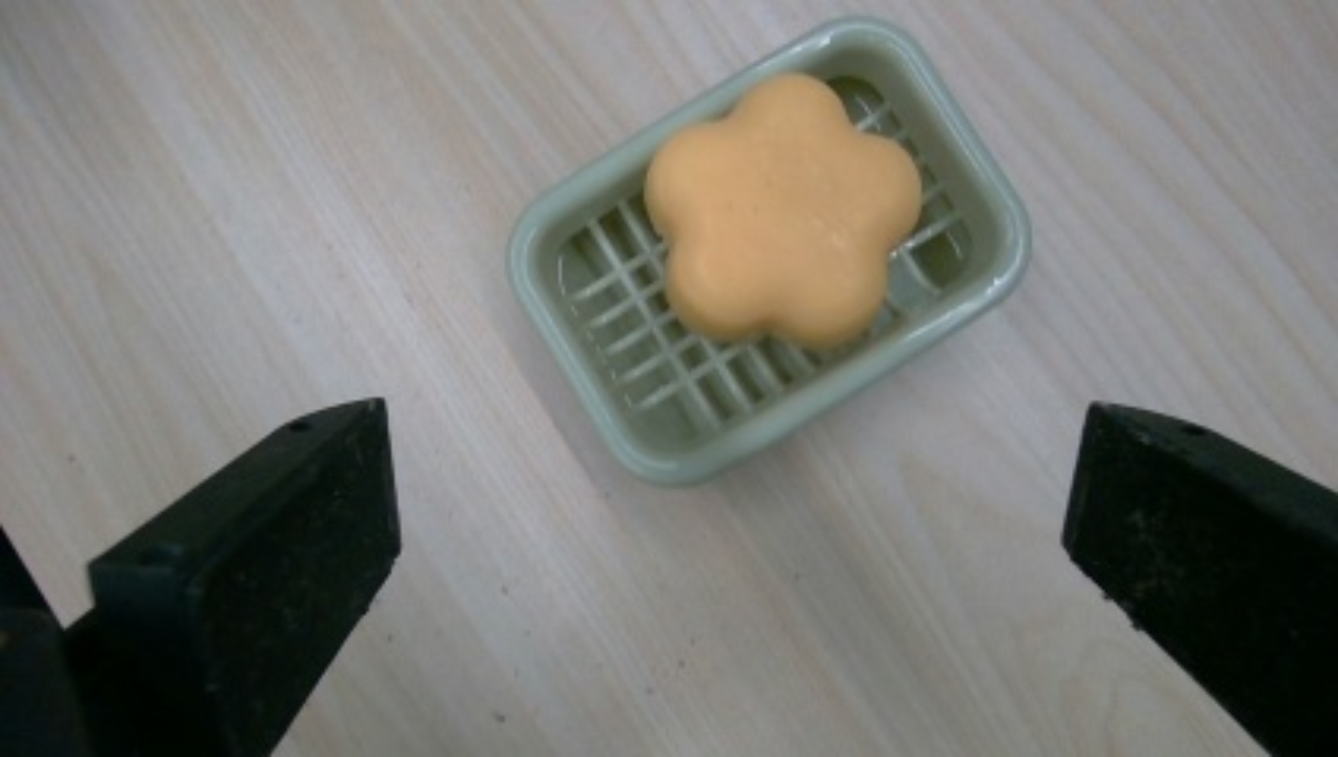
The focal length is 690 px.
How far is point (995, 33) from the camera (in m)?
0.206
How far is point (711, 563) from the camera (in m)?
0.201
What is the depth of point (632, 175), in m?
0.179
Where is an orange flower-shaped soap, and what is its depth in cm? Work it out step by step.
Pixel: (781, 206)
Opposite edges: (674, 137), (878, 306)
Apparent size = sqrt((878 - 674)**2 + (306 - 137)**2) = 265 px
True size ~ 6.2 cm
Depth = focal length * true size / apparent size = 690 * 6.2 / 265 = 16.1 cm
